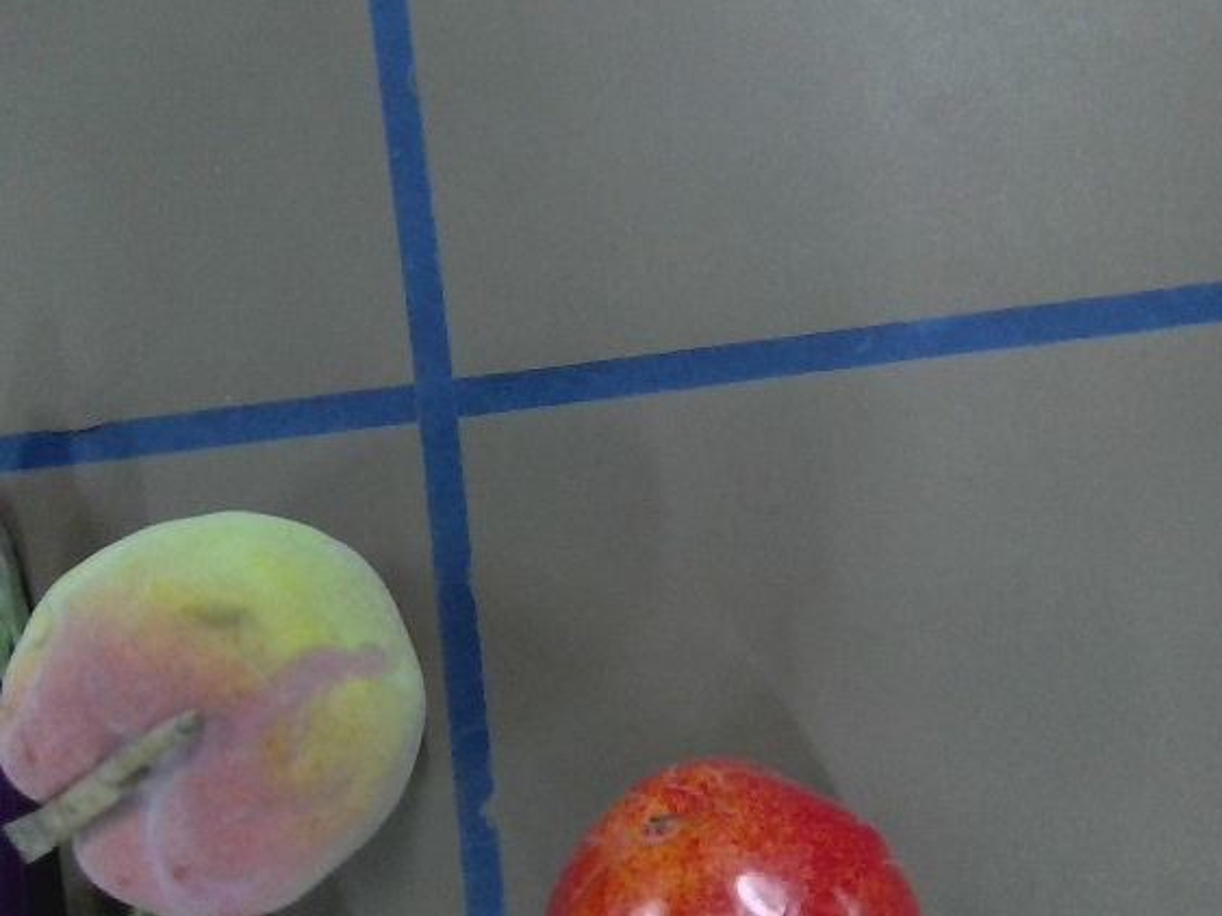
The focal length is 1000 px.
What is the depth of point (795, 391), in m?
0.25
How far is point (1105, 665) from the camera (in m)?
0.24
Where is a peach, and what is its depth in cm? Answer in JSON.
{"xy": [244, 617], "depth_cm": 19.0}
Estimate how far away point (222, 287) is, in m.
0.26
